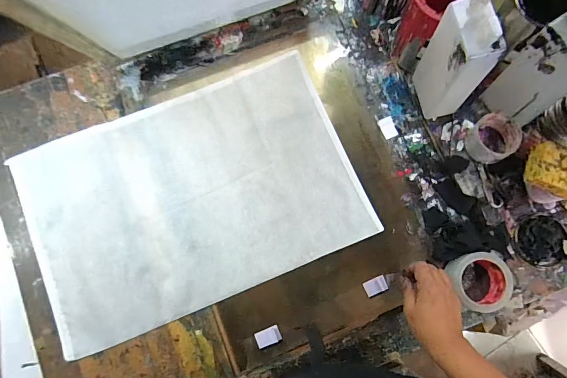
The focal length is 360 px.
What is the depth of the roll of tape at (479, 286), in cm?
62.2
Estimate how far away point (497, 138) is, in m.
0.634
